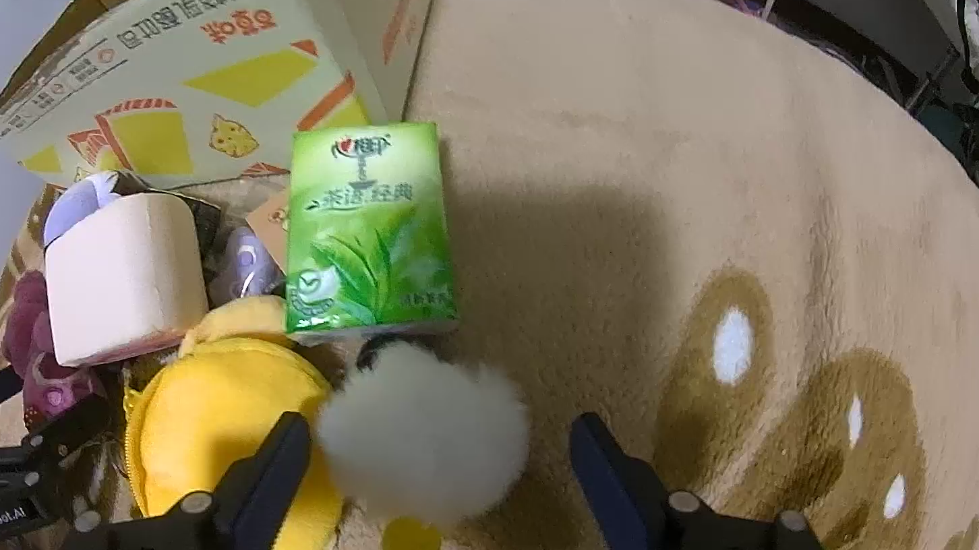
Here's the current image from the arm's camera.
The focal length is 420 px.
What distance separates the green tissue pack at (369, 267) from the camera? 12.5 cm
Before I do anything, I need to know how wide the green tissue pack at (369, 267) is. 5.1 cm
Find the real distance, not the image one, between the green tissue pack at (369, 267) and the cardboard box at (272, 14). 8.4 cm
